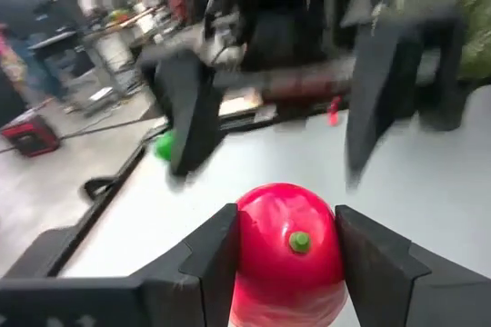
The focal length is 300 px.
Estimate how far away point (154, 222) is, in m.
0.50
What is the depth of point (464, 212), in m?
0.35
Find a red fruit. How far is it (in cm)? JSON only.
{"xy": [289, 286], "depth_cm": 9.1}
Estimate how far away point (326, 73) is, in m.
0.16
